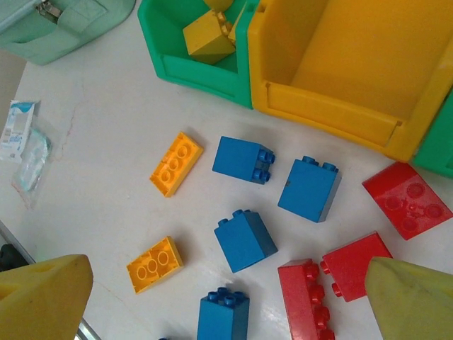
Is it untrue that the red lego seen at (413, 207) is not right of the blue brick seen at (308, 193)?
Yes.

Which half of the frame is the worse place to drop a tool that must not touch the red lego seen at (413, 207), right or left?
Right.

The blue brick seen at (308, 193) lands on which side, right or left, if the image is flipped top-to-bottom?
Right.

